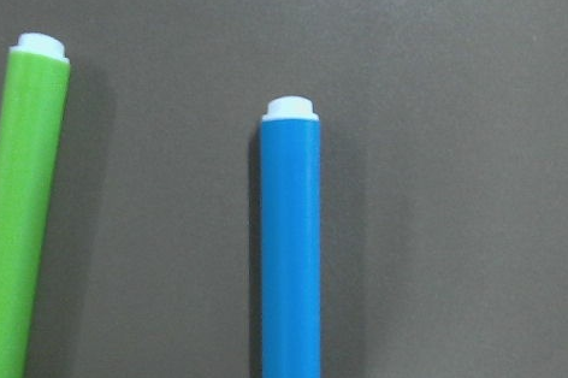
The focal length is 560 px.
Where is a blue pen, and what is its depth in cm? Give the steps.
Position in the image: (289, 122)
Opposite edges: (262, 286), (319, 286)
Size in pixels = 319 - 262 = 57 px
Actual size ≈ 1.5 cm
Distance = focal length * actual size / size in pixels = 560 * 1.5 / 57 = 14.7 cm
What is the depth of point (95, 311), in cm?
15.6
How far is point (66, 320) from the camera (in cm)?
15.6
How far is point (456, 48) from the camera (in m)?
0.157
